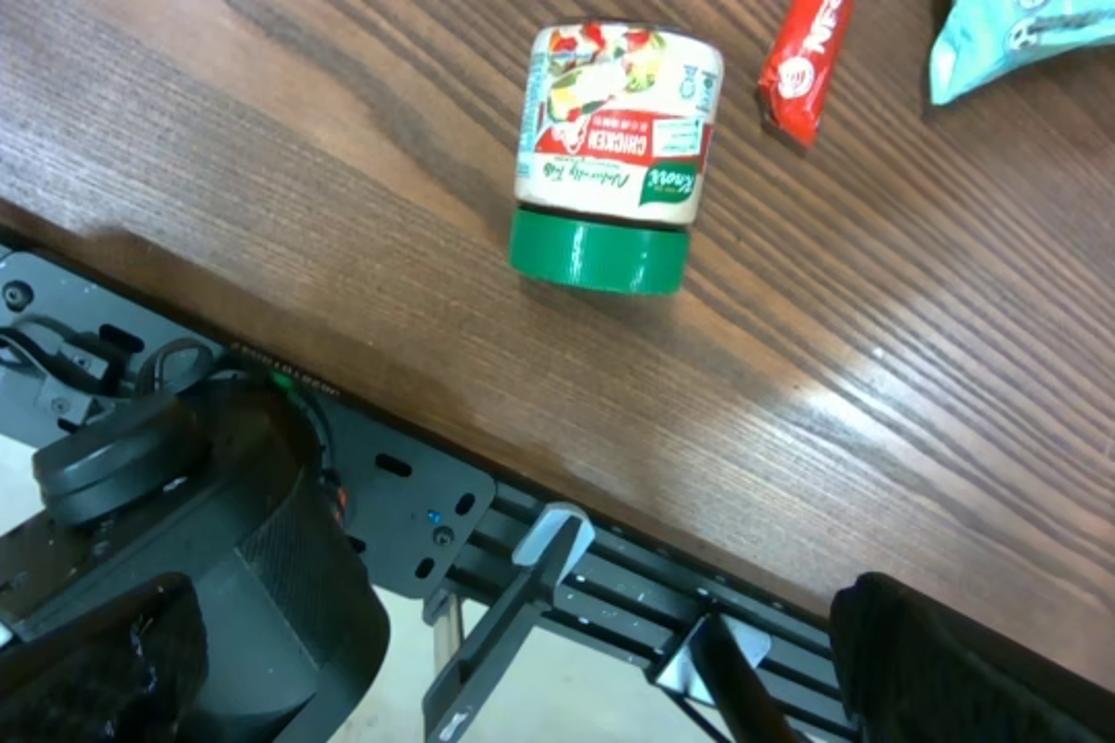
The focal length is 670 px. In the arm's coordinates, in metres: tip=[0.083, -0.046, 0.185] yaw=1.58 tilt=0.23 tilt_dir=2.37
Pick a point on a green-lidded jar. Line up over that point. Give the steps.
Green-lidded jar: at (624, 81)
Going straight down, the gripper lands at: (449, 314)
Error right in the image: about 0.053 m
Error up in the image: about 0.087 m
Image right, in the arm's axes = (cos(yaw), sin(yaw)) = (cos(1.58), sin(1.58)) = (-0.009, 1.000)
Image up, in the arm's axes = (-sin(yaw), cos(yaw)) = (-1.000, -0.009)
Move = error right * image right + error up * image up = 0.053 * (-0.009, 1.000) + 0.087 * (-1.000, -0.009) = (-0.087, 0.052) m
New position = tip + move = (0.083, -0.046) + (-0.087, 0.052) = (-0.004, 0.006) m
Distance to move = sqrt((-0.087)^2 + 0.052^2) = 0.101 m
Already lined up (within 0.02 m)? 0.101 >= 0.02, so no
